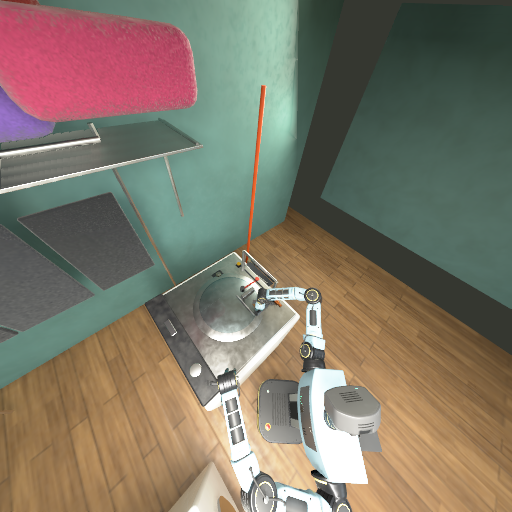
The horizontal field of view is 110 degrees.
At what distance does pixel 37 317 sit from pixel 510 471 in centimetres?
400.9

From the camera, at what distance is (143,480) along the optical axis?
1.44 meters

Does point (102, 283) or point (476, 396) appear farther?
point (476, 396)

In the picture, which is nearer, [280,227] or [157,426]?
[157,426]

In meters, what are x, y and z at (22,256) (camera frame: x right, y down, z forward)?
(-1.053, 0.002, 0.808)

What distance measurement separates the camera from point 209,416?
1.71 meters

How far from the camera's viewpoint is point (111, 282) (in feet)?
3.94

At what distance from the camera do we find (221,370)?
3.637ft

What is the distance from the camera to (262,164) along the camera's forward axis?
2.21 m

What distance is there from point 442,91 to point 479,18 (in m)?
0.56

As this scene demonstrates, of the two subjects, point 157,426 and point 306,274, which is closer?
point 157,426

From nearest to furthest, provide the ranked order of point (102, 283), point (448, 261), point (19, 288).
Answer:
1. point (19, 288)
2. point (102, 283)
3. point (448, 261)

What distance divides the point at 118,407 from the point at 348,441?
2090 millimetres

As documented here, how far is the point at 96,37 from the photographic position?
1.566 feet

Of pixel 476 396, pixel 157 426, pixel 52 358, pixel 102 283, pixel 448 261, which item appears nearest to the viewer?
pixel 102 283

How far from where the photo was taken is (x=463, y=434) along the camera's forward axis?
5.890 feet

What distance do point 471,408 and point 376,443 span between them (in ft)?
7.94

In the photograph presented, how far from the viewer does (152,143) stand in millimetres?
895

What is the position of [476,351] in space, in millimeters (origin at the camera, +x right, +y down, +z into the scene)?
(2857, 1237, 2323)

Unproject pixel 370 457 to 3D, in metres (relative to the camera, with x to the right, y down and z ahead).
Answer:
(1.046, 1.840, 1.637)

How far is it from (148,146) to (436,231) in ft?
13.51

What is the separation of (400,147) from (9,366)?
5.39 meters

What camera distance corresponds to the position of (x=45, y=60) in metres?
0.45
